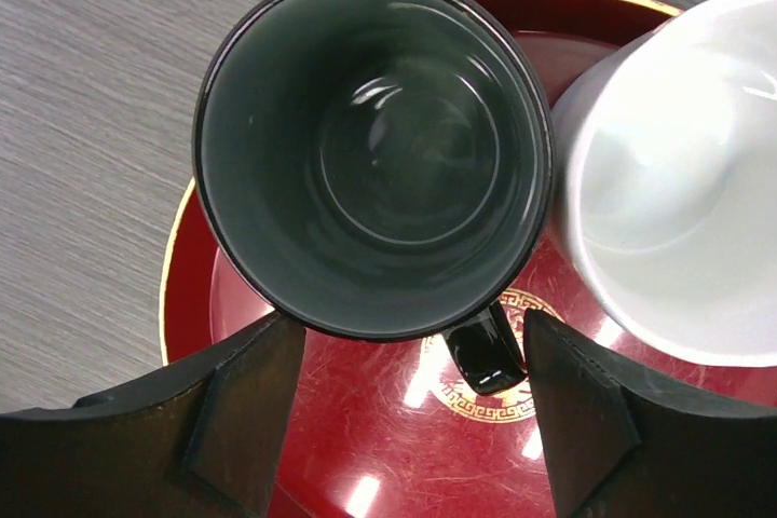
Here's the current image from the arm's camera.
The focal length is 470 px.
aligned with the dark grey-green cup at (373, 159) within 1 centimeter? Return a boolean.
false
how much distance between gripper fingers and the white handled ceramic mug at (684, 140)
122 millimeters
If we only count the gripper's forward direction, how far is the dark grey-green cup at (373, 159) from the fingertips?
43 millimeters
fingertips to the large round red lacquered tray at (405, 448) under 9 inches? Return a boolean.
true
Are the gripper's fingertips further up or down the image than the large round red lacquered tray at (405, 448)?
up
